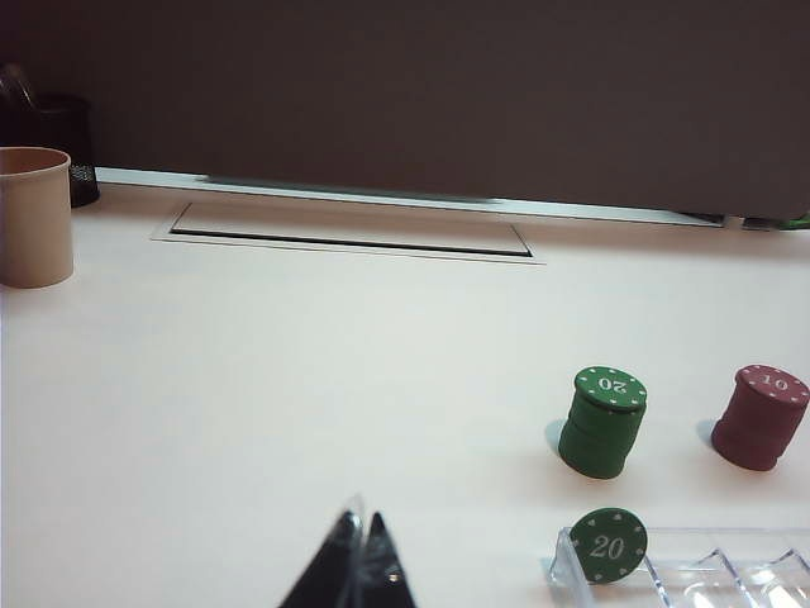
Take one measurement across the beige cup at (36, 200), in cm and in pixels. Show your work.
Physical span ≈ 10.9 cm
Opposite edges: (36, 147), (36, 288)
Span in pixels = 288 - 147 = 141 px
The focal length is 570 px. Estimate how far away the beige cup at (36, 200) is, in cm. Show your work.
Distance = focal length · physical span / span in pixels = 570 · 10.9 / 141 = 44.1 cm
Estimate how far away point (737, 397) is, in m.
0.351
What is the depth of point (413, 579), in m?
0.264
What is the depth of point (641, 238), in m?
0.706
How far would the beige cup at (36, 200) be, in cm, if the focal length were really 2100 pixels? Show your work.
Distance = focal length · physical span / span in pixels = 2100 · 10.9 / 141 = 162.3 cm
